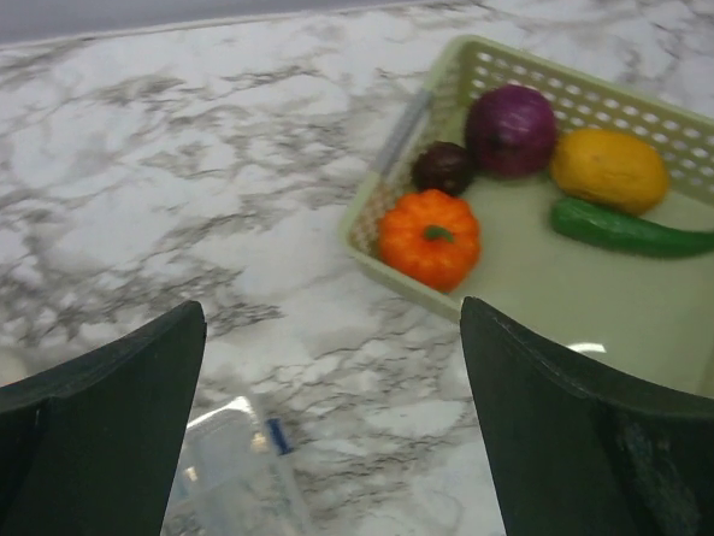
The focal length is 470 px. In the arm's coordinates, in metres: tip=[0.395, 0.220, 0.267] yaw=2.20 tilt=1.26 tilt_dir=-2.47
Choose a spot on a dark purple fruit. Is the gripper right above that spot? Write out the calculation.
Dark purple fruit: pixel (444, 168)
Where the gripper would land: (382, 391)
Error right in the picture ≈ 0.060 m
Error up in the picture ≈ 0.167 m
Picture right, in the arm's axes = (cos(yaw), sin(yaw)) = (cos(2.20), sin(2.20)) = (-0.589, 0.808)
Picture up, in the arm's axes = (-sin(yaw), cos(yaw)) = (-0.808, -0.589)
Move = error right · picture right + error up · picture up = 0.060 · (-0.589, 0.808) + 0.167 · (-0.808, -0.589) = (-0.170, -0.050) m
New position = tip + move = (0.395, 0.220) + (-0.170, -0.050) = (0.225, 0.170) m
Distance to move = √((-0.170)² + (-0.050)²) = 0.177 m
Lined up (within 0.02 m)? 0.177 ≥ 0.02, so no
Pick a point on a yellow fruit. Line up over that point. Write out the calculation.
Yellow fruit: pixel (605, 168)
Where the gripper would land: (382, 391)
Error right in the picture ≈ 0.177 m
Error up in the picture ≈ 0.150 m
Picture right, in the arm's axes = (cos(yaw), sin(yaw)) = (cos(2.20), sin(2.20)) = (-0.589, 0.808)
Picture up, in the arm's axes = (-sin(yaw), cos(yaw)) = (-0.808, -0.589)
Move = error right · picture right + error up · picture up = 0.177 · (-0.589, 0.808) + 0.150 · (-0.808, -0.589) = (-0.225, 0.055) m
New position = tip + move = (0.395, 0.220) + (-0.225, 0.055) = (0.170, 0.275) m
Distance to move = √((-0.225)² + 0.055²) = 0.232 m
Lined up already (within 0.02 m)? 0.232 ≥ 0.02, so no
